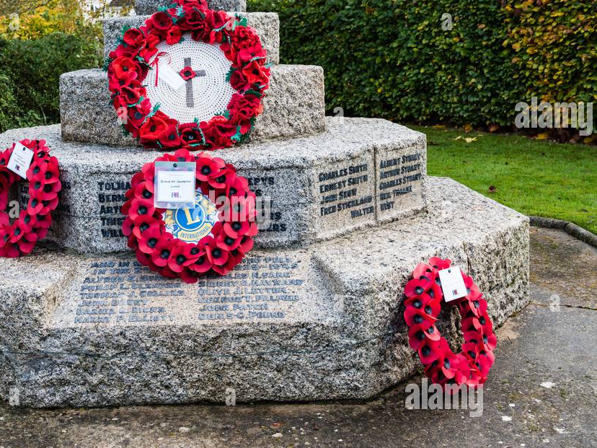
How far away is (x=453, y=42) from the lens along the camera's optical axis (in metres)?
11.0

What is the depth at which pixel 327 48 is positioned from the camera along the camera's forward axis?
41.6 ft

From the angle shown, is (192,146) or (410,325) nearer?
(410,325)

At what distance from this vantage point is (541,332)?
4761 millimetres

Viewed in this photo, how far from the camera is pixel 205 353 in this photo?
379cm

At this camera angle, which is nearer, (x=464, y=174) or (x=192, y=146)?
(x=192, y=146)

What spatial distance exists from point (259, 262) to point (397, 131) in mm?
1686

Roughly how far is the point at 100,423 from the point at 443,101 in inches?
355

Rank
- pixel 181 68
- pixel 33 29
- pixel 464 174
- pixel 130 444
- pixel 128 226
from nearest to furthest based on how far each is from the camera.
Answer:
pixel 130 444, pixel 128 226, pixel 181 68, pixel 464 174, pixel 33 29

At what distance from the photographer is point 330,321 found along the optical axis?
3798mm

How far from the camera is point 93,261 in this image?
4.27 meters

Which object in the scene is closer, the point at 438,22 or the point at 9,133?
the point at 9,133

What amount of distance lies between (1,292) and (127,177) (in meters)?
0.99

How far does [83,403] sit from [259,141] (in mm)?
2092

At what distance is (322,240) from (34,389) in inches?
72.7

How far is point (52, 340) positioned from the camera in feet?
12.2

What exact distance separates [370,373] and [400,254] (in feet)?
2.35

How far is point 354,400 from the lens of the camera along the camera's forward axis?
3.89 m

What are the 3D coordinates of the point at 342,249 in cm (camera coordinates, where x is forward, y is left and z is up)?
(433, -25, -15)

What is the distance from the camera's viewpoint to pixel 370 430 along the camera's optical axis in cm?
361

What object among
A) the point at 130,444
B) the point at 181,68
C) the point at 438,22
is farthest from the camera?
the point at 438,22

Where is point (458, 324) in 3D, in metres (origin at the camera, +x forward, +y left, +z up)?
(4.24, -0.89, -0.56)

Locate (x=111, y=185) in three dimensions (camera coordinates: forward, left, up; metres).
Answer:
(4.29, 1.10, 0.23)
